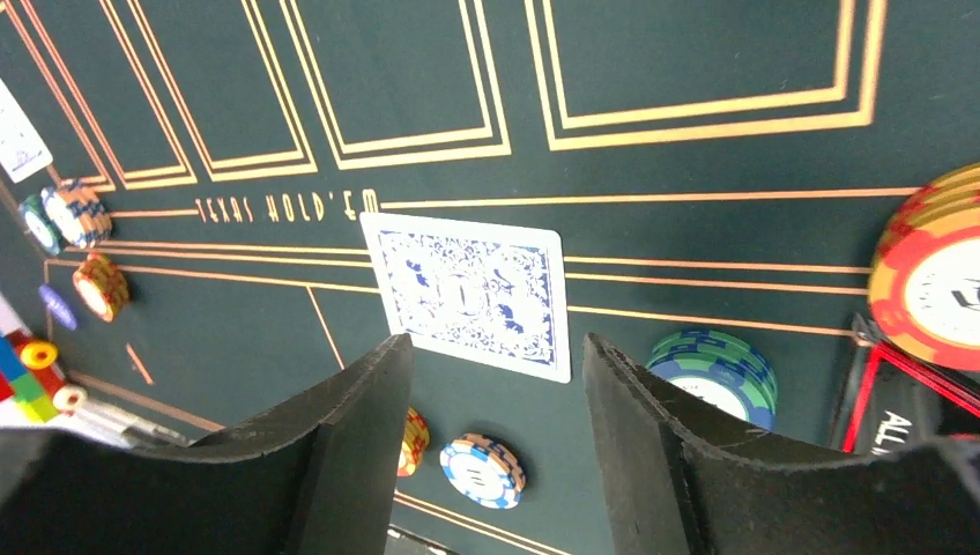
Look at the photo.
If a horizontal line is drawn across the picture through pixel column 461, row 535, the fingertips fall above it.
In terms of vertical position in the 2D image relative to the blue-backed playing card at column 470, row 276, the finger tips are further down.
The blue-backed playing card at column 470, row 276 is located 5.2 cm from the end effector's fingertips.
